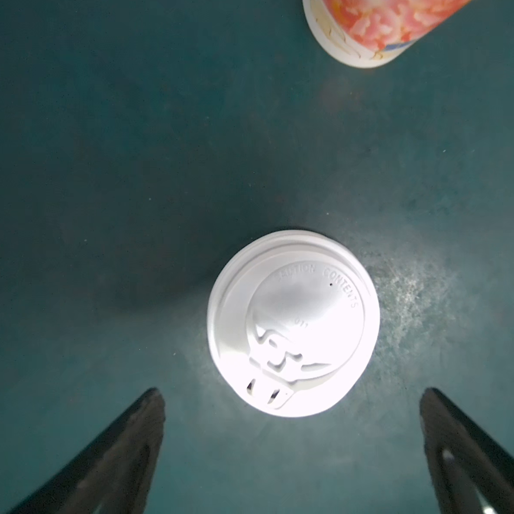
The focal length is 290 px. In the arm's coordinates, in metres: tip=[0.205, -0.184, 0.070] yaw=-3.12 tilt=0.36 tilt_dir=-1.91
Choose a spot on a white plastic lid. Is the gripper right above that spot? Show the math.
White plastic lid: at (293, 303)
Going straight down, the gripper lands at: (278, 341)
Error right in the picture: about 0.007 m
Error up in the picture: about 0.018 m
Picture right, in the arm's axes = (cos(yaw), sin(yaw)) = (cos(-3.12), sin(-3.12)) = (-1.000, -0.022)
Picture up, in the arm's axes = (-sin(yaw), cos(yaw)) = (0.022, -1.000)
Move = error right * picture right + error up * picture up = 0.007 * (-1.000, -0.022) + 0.018 * (0.022, -1.000) = (-0.007, -0.018) m
Target = tip + move = (0.205, -0.184) + (-0.007, -0.018) = (0.198, -0.202) m
Length of the move = sqrt((-0.007)^2 + (-0.018)^2) = 0.019 m
Lined up (within 0.02 m)? 0.019 < 0.02, so yes
